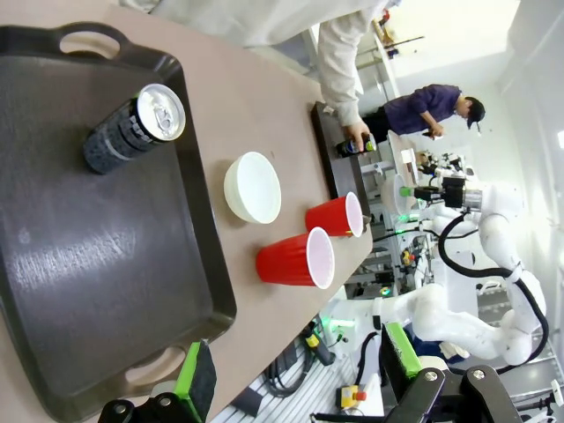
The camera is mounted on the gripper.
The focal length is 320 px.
What distance separates point <404, 22> from the camera? No need to be exact. Write numbers in words.

Two hundred ninety-four centimetres

What's the range from the camera to point <23, 66>? No need to be exact. Write numbers in words.

Twenty-two centimetres

How far are point <23, 66> and point <484, 405> from each other? No need to be exact. Write numbers in words.

Forty-one centimetres

Give the depth of point <62, 89> relative to the camera. No need to be exact. Write numbers in words.

Twenty-six centimetres

Quick one: depth of point <177, 102>? No need to be exact. Write numbers in words.

Twenty-six centimetres

Between point <484, 405> and point <187, 183>, which is nearer the lens?

Point <484, 405>

Estimate how far from the lens point <443, 50> is. No need to be exact. Write numbers in words.

Three hundred ten centimetres

